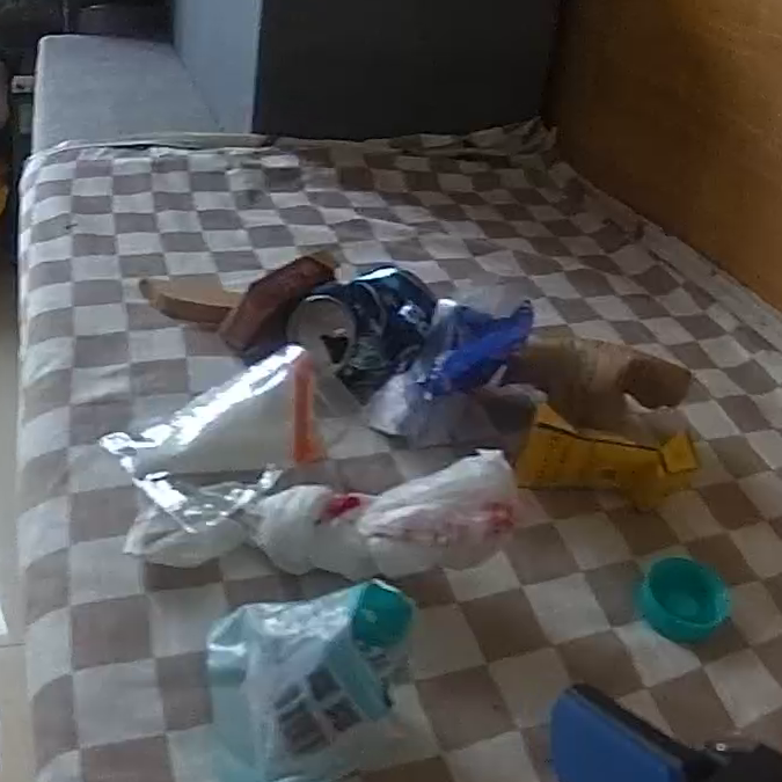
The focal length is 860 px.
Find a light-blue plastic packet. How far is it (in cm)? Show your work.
Pixel: (302, 699)
Endpoints: (295, 602), (330, 777)
Size in pixels = √((330 - 295)² + (777 - 602)²) = 178 px
Real size ≈ 7.3 cm
Distance from the camera = focal length × real size / size in pixels = 860 × 7.3 / 178 = 35.3 cm
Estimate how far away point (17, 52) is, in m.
1.789
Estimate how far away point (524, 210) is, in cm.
84.2
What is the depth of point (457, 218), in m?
0.809
